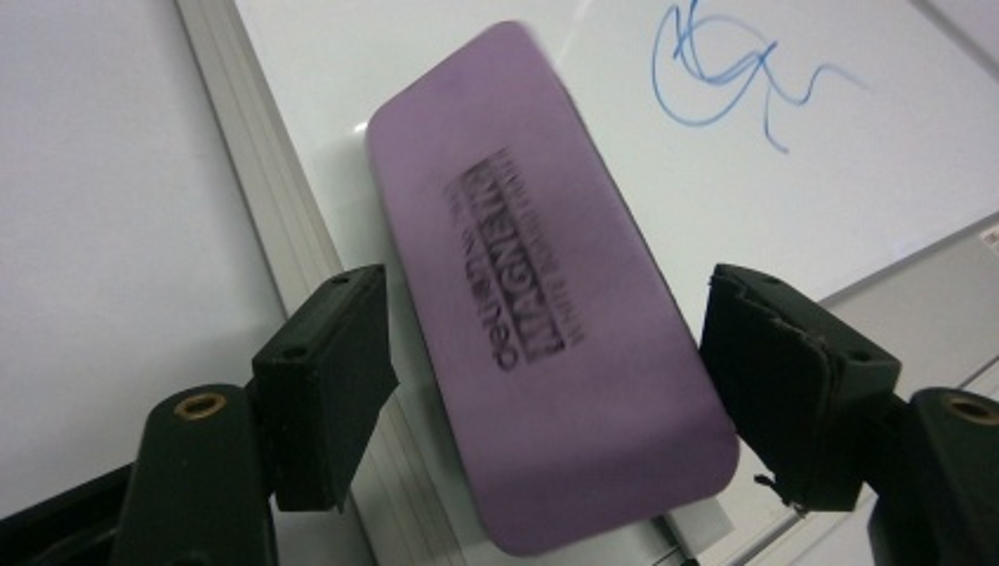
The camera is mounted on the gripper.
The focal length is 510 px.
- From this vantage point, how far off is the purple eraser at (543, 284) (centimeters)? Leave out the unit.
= 9.7
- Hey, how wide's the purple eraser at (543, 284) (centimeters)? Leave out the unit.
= 4.9
